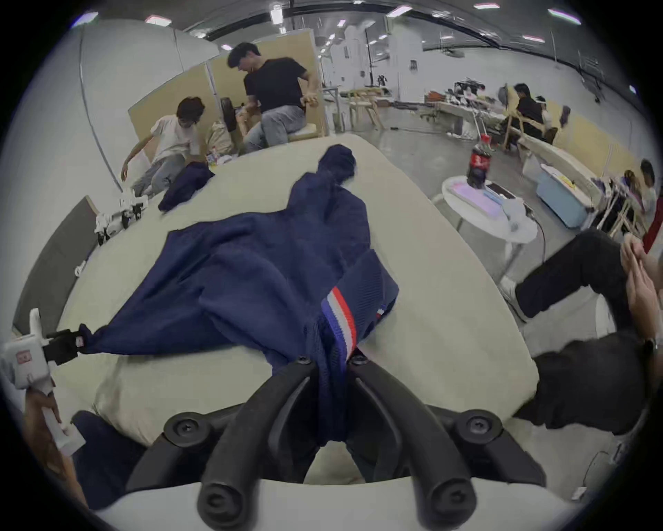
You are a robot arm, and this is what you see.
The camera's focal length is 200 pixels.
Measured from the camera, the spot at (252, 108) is 1.10 meters away.
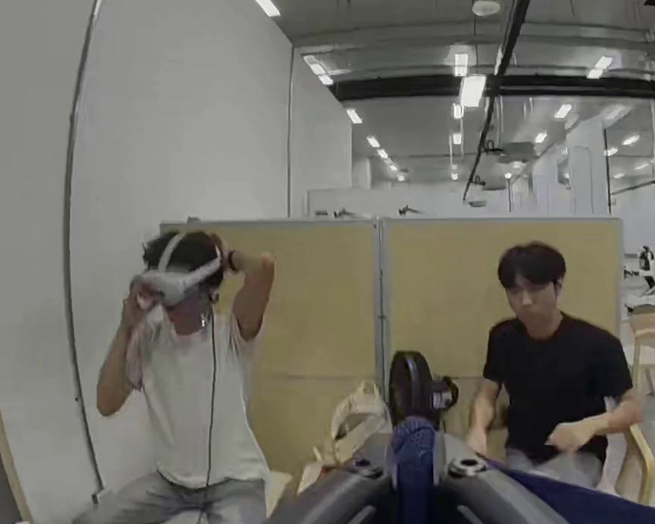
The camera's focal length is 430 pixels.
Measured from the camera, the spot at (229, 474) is 1.19 meters away.
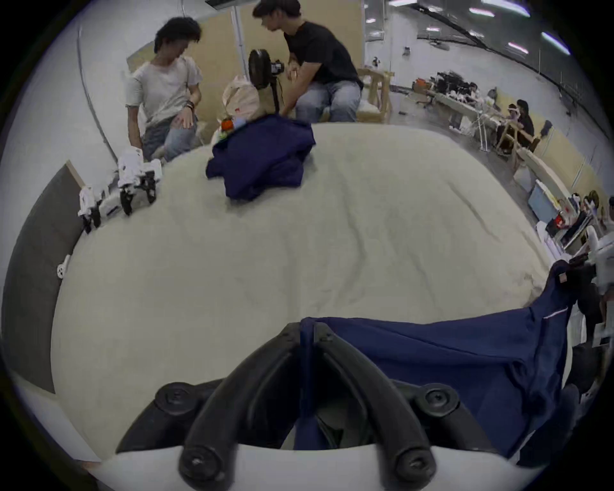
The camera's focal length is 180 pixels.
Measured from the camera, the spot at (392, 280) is 0.25 meters away.
